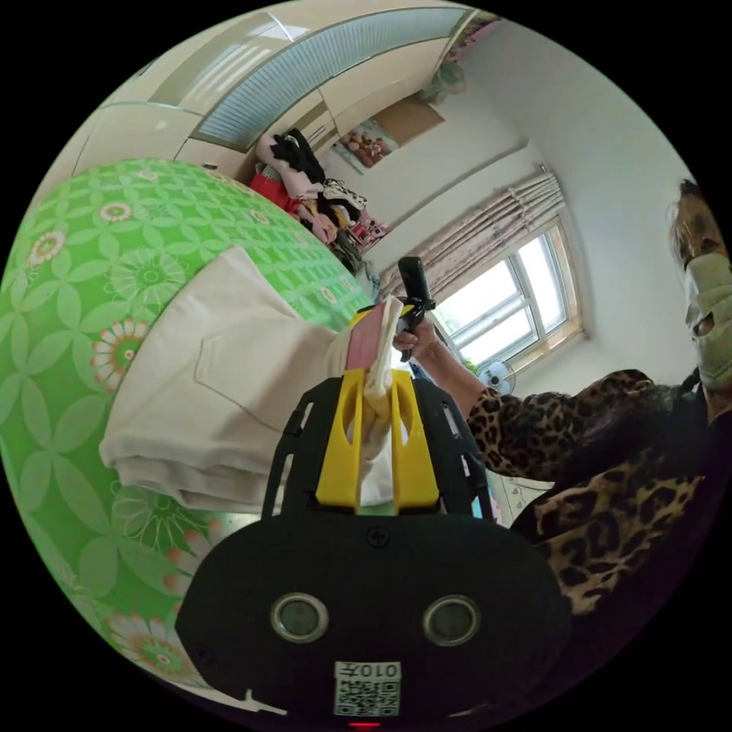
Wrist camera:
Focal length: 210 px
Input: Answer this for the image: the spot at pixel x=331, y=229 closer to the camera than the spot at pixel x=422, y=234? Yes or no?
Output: Yes
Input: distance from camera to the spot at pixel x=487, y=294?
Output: 2.74 metres, roughly.
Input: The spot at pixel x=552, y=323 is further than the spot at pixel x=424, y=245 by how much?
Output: The gap is 0.87 metres.
